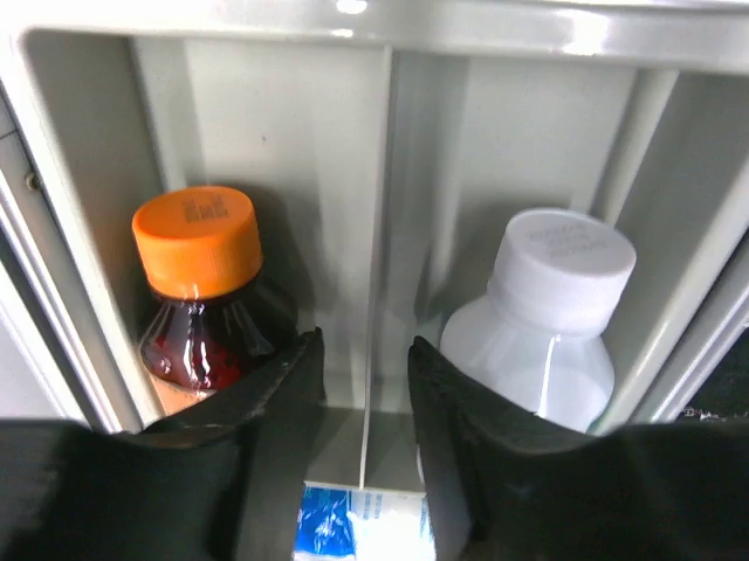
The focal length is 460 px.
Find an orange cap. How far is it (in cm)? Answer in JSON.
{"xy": [196, 233], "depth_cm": 9.6}
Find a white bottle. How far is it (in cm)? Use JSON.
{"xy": [527, 339], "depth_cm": 10.0}
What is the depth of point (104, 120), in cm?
10.0
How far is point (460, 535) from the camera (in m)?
0.069
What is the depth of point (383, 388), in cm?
17.0
